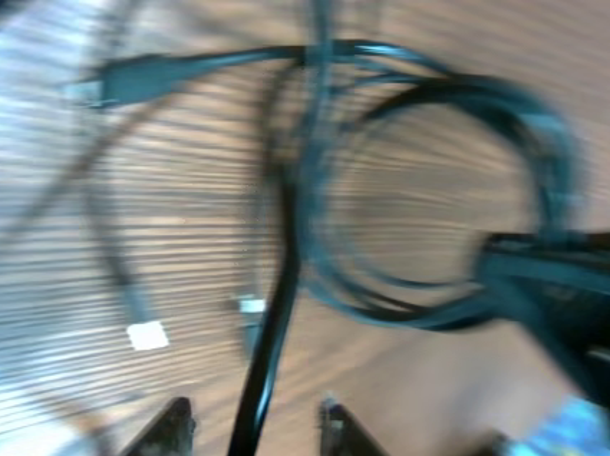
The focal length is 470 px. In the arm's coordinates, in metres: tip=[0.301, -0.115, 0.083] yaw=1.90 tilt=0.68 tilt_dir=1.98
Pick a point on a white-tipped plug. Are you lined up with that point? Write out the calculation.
White-tipped plug: pixel (145, 331)
Where the gripper would land, going straight down: (90, 268)
Error right in the image ≈ 0.018 m
Error up in the image ≈ -0.033 m
Image right, in the arm's axes = (cos(yaw), sin(yaw)) = (cos(1.90), sin(1.90)) = (-0.323, 0.946)
Image up, in the arm's axes = (-sin(yaw), cos(yaw)) = (-0.946, -0.323)
Move = error right * image right + error up * image up = 0.018 * (-0.323, 0.946) + (-0.033) * (-0.946, -0.323) = (0.025, 0.028) m
Goal = tip + move = (0.301, -0.115) + (0.025, 0.028) = (0.326, -0.087) m
Length of the move = sqrt(0.025^2 + 0.028^2) = 0.038 m
Lined up (within 0.02 m)? 0.038 >= 0.02, so no
